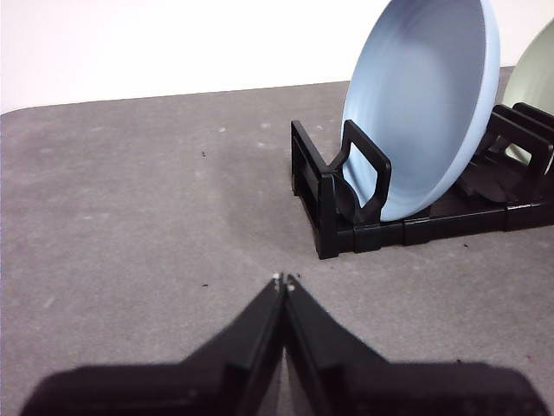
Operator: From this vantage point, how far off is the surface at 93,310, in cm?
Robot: 28.3 cm
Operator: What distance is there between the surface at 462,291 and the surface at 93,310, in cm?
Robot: 26.7 cm
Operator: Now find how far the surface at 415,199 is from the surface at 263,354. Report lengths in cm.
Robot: 25.1 cm
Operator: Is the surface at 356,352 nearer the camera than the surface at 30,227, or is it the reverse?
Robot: the surface at 356,352
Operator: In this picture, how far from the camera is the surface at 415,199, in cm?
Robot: 31.1 cm
